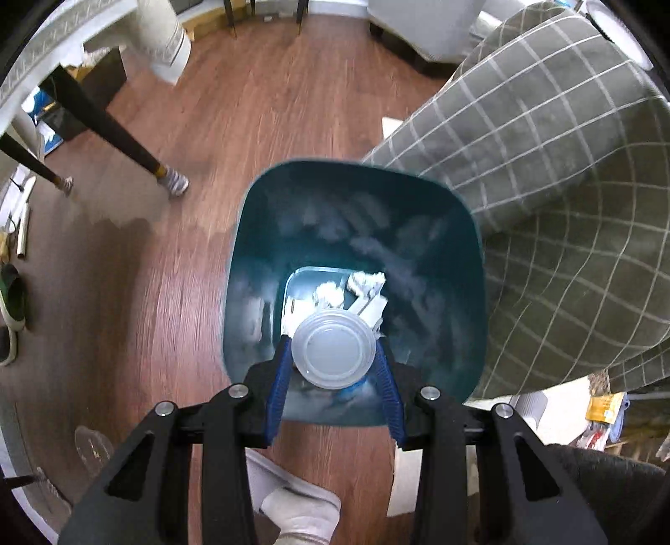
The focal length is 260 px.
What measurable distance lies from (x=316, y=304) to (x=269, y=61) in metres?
0.881

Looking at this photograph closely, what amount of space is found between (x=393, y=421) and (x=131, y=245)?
0.628 meters

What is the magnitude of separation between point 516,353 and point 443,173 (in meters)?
0.204

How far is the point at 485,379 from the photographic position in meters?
0.241

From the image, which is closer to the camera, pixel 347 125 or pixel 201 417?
pixel 201 417

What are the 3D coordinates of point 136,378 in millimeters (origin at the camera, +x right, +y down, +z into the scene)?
(-408, 209, 387)

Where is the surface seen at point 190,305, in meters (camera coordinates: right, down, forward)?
(-0.277, 0.055, 0.444)

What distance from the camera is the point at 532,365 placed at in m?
0.180

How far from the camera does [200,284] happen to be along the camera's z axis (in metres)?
0.456

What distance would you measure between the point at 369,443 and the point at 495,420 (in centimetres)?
45.2

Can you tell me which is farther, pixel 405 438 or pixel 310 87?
pixel 310 87

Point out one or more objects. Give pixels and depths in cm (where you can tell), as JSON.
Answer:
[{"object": "dark table leg", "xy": [109, 122]}, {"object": "teal trash bin", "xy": [468, 268], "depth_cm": 23.5}, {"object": "clear plastic cup", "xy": [333, 349]}, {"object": "wood floor", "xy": [251, 105], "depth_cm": 59.2}, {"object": "grey checked cover", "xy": [544, 188], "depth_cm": 14.9}]

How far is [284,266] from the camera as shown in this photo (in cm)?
45.0

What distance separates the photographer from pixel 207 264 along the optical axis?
46.8cm

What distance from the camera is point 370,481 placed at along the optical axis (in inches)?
15.40

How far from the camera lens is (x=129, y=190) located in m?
0.487

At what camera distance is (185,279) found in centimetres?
45.5

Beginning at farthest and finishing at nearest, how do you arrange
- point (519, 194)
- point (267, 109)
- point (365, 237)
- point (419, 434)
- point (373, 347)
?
1. point (267, 109)
2. point (365, 237)
3. point (519, 194)
4. point (373, 347)
5. point (419, 434)
